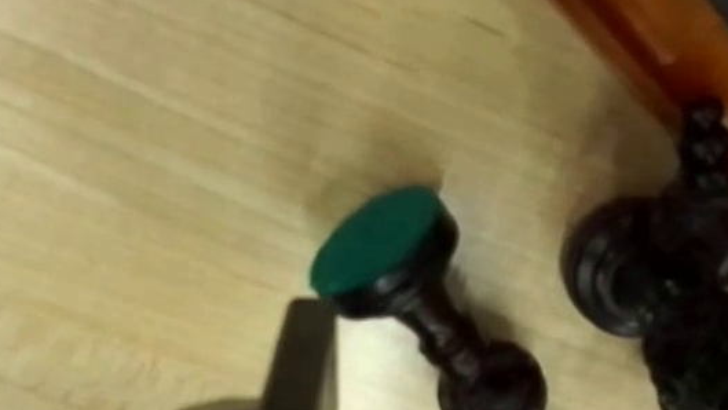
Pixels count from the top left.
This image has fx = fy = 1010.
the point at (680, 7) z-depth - 17.0 centimeters.
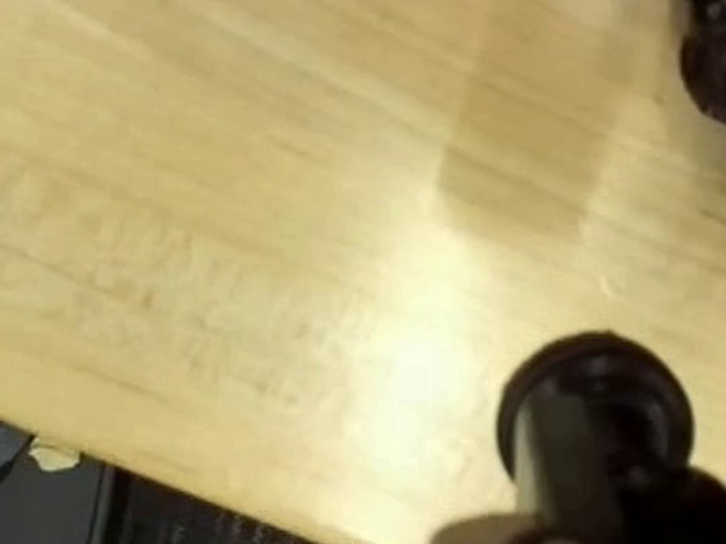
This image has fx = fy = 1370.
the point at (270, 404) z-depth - 26.3 centimeters.
